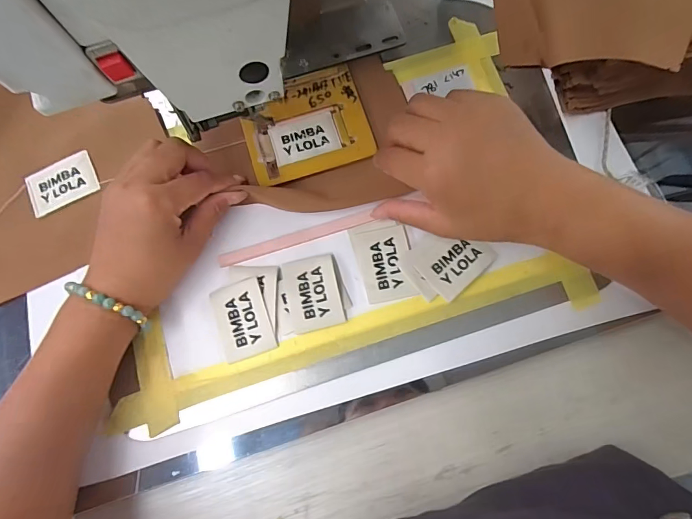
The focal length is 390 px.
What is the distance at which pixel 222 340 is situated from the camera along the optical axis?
301 millimetres

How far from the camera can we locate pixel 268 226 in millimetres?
325

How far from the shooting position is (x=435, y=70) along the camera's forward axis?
35.6cm

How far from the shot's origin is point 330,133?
342mm

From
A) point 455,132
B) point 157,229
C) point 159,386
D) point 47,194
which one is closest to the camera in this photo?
point 455,132

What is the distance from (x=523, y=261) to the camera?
30.5 centimetres

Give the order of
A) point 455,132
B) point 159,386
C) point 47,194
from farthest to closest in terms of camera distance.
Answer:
point 47,194, point 159,386, point 455,132

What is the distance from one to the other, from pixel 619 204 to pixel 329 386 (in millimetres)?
232

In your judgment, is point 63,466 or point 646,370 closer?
point 63,466

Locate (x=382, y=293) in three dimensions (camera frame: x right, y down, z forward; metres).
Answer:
(0.029, 0.027, 0.305)

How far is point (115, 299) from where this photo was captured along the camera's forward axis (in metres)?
0.27

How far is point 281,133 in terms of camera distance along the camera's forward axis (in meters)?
0.34

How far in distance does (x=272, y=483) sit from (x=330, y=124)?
0.30 metres

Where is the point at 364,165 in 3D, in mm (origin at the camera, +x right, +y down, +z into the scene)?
(16, -79, 328)

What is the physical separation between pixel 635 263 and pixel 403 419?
0.632 ft

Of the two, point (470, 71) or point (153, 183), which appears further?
point (470, 71)

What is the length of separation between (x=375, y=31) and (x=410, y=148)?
159 millimetres

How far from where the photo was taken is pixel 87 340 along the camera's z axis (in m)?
0.27

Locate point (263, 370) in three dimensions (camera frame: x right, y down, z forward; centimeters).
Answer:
(-6.3, 8.5, 29.9)

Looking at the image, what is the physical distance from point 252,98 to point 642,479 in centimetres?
31.5

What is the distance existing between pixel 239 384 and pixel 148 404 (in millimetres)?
69

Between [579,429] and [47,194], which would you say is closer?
[579,429]

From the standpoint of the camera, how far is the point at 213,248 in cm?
31.6
